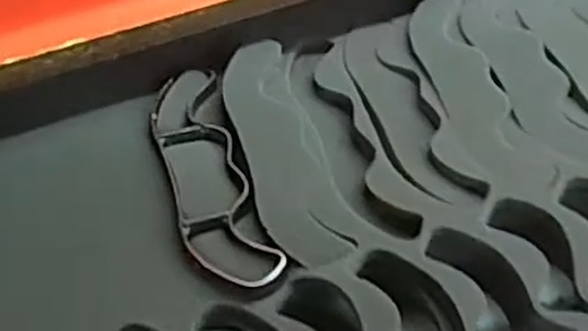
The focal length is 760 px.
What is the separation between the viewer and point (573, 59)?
592 mm

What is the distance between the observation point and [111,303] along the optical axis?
0.503 metres

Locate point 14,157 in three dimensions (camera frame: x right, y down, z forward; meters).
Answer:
(-0.213, -0.006, 0.585)

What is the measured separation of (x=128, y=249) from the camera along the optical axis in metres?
0.524

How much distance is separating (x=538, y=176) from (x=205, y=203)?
238 mm

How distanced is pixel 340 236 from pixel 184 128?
152 mm

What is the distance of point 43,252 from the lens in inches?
20.74

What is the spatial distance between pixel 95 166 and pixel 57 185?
0.101 ft

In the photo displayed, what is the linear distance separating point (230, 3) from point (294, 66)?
79 mm

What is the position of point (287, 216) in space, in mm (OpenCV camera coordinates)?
(-4, 35, 519)

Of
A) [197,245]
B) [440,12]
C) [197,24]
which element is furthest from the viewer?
[440,12]

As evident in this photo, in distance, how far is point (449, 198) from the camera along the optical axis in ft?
1.731

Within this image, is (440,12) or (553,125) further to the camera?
(440,12)

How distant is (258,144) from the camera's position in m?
0.552

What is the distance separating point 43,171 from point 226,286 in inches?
6.88

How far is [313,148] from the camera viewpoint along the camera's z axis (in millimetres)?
553

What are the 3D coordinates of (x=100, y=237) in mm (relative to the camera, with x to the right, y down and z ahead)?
(-134, 50, 531)

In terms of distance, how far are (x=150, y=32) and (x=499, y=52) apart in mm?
273

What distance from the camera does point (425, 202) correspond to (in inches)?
20.72

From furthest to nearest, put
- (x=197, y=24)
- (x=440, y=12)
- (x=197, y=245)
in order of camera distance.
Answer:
(x=440, y=12) > (x=197, y=24) > (x=197, y=245)

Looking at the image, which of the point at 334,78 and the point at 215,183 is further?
the point at 334,78

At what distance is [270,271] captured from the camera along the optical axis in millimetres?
492

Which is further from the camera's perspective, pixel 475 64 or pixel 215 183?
pixel 475 64
